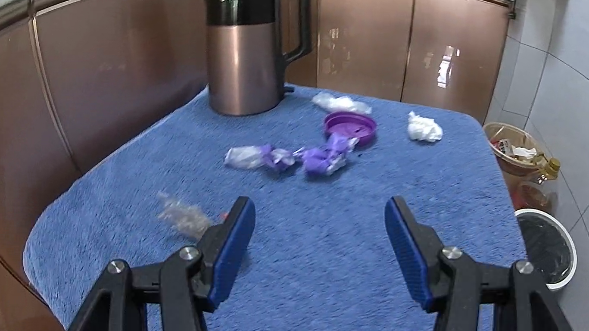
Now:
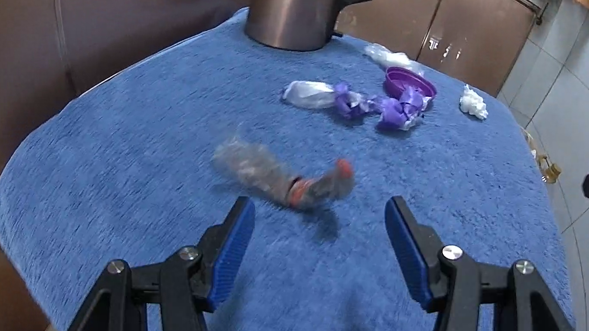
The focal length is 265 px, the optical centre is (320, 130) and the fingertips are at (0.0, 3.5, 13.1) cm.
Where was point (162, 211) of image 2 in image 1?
[133, 256]
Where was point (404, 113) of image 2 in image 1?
[326, 159]
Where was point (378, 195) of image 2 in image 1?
[290, 237]
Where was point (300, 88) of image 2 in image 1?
[236, 154]
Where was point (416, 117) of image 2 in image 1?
[339, 160]
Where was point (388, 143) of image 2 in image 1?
[313, 189]
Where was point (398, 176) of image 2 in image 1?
[316, 218]
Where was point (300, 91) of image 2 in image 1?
[236, 156]
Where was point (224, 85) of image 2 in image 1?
[184, 158]
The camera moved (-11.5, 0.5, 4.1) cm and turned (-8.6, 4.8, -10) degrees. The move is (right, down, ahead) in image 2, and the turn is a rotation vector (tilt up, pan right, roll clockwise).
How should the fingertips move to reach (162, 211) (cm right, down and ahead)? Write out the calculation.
Match in image 1: (133, 256)
Lens distortion: too large to triangulate
Depth ≈ 15.8 cm
Right of the camera ≈ -11.2 cm
Down from the camera ≈ 5.8 cm
From the fingertips = (right, down, depth) - fingertips = (-11.2, 5.8, 15.8) - (0.0, 3.5, 13.1) = (-11.2, 2.3, 2.7) cm
Would the fingertips close on that exact spot? no
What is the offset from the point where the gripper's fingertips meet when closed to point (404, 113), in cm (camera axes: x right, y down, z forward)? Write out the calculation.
Match in image 1: (326, 159)
Lens distortion: small
Without the rotation = (326, 159) rotated by (8.6, -4.8, 10) degrees = (302, 118)
Shift in x = 302 - 404 = -102 px
Pixels from centre = 302 - 320 = -18 px
Depth = (focal length × move right - pixels from centre × move ahead) / shift = (265 × (-11.5) - (-18) × 4.1) / (-102) = (-3047.5 - (-73.8)) / (-102) = -2973.7 / (-102) = 29.2 cm
Right of the camera ≈ 9.6 cm
Down from the camera ≈ -2.0 cm
From the fingertips = (right, down, depth) - fingertips = (9.6, -2.0, 29.2) - (0.0, 3.5, 13.1) = (9.6, -5.5, 16.1) cm
Would the fingertips close on that exact spot? no
